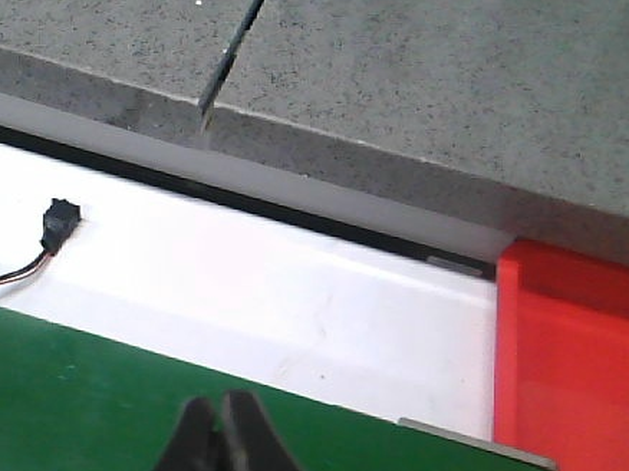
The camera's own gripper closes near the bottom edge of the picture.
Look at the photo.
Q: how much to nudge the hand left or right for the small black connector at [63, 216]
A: 109 mm to the left
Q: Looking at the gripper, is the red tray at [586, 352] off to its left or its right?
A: right
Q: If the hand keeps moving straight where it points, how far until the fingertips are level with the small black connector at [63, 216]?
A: 370 mm
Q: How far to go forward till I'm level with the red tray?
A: 322 mm
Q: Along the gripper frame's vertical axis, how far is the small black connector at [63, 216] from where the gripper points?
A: 74 mm down
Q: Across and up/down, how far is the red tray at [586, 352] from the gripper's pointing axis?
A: 240 mm to the right, 152 mm down
